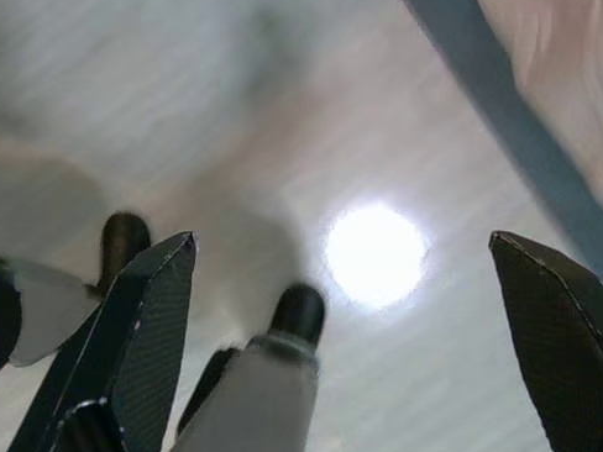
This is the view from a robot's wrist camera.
| range to the mattress near (x=571, y=31) (inches) | 14.2 |
| true distance the bright lamp glare near (x=376, y=252) to the mattress near (x=571, y=31) (inches) | 14.8 |
| camera range to the bright lamp glare near (x=376, y=252) (inches) | 26.0 |
